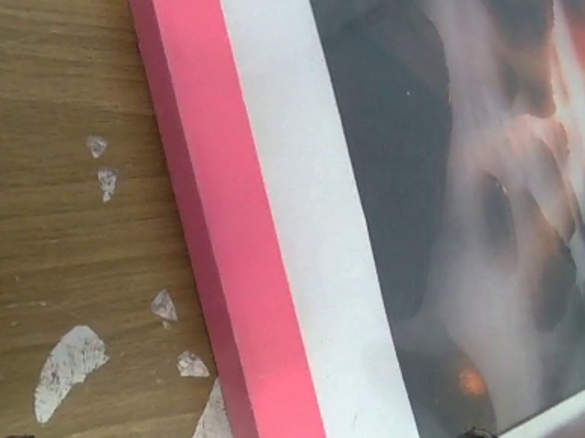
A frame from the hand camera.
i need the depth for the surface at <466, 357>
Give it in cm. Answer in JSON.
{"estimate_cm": 22.8}

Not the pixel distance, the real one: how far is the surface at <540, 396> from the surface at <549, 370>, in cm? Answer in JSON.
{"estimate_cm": 1.2}

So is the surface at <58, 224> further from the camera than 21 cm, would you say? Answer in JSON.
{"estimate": false}

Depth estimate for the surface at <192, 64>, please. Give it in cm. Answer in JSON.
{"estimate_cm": 16.8}

